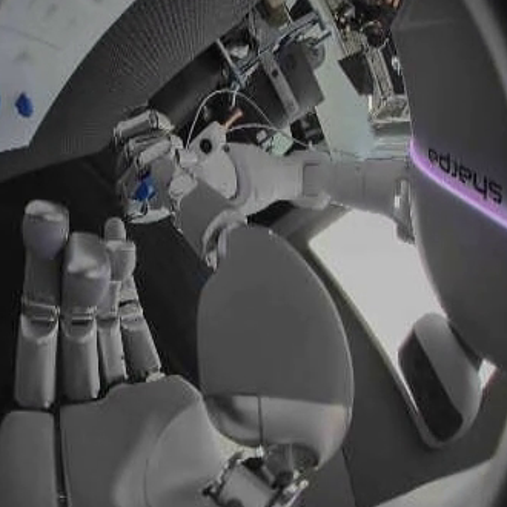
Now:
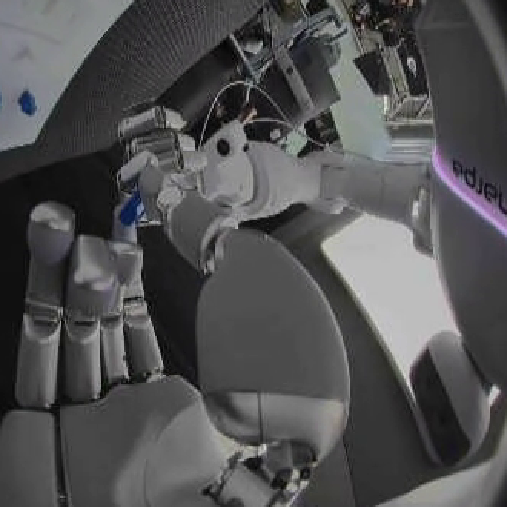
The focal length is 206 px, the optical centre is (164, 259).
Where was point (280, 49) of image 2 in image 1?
[265, 53]
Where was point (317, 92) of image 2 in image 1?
[302, 94]
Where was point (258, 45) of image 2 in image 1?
[244, 49]
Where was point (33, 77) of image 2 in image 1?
[30, 80]
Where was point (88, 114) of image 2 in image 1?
[80, 118]
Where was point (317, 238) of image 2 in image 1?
[306, 235]
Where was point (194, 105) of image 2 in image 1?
[180, 109]
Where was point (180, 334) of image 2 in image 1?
[172, 335]
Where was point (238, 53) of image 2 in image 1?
[225, 57]
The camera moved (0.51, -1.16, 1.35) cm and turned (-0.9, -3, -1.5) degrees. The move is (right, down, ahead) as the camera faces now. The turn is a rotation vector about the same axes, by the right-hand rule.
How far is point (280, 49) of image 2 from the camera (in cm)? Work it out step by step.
Match in image 1: (265, 53)
Lens distortion: too large to triangulate
Depth by eye ≈ 80.9 cm
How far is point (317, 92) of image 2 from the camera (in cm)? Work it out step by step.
Match in image 1: (302, 94)
Lens distortion: too large to triangulate
Depth by eye ≈ 88.6 cm
